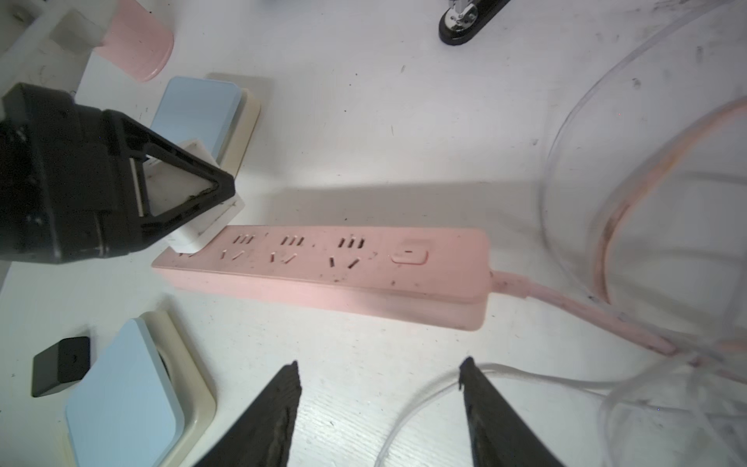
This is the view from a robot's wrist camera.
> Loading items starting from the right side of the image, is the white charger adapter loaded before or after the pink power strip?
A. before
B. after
B
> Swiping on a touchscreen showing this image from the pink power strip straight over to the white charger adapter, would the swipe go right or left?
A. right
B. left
B
